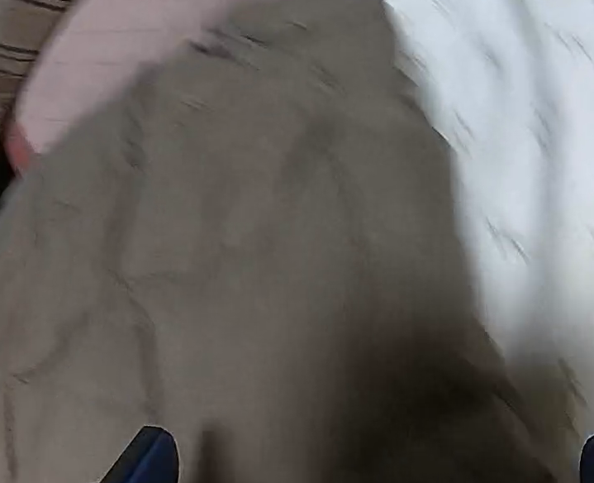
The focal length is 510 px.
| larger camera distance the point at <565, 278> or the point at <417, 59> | point at <417, 59> |
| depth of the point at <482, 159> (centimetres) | 24 |
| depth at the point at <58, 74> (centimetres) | 53 |
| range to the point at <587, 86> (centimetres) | 21 |
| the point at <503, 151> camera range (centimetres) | 23 |
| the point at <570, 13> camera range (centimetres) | 24 |
